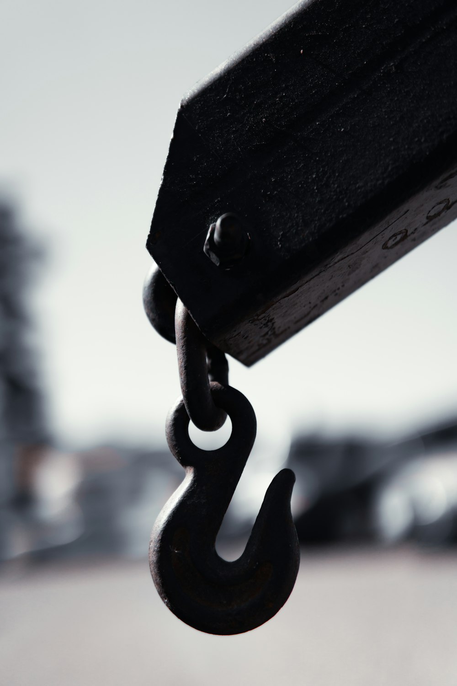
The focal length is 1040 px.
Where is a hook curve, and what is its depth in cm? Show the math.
Pixel: (201, 525)
Edge pixels: (213, 383), (227, 634)
Span in pixels = √((227 - 213)² + (634 - 383)²) = 251 px
Real span ≈ 11.9 cm
Distance from the camera = focal length · real span / span in pixels = 1040 · 11.9 / 251 = 49.3 cm
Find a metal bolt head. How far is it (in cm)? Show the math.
Pixel: (227, 241)
Edge pixels: (221, 267), (231, 212)
Span in pixels = √((231 - 221)² + (267 - 212)²) = 56 px
Real span ≈ 2.4 cm
Distance from the camera = focal length · real span / span in pixels = 1040 · 2.4 / 56 = 44.6 cm
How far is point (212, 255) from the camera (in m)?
0.448
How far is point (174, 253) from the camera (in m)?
0.453
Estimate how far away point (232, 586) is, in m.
0.485
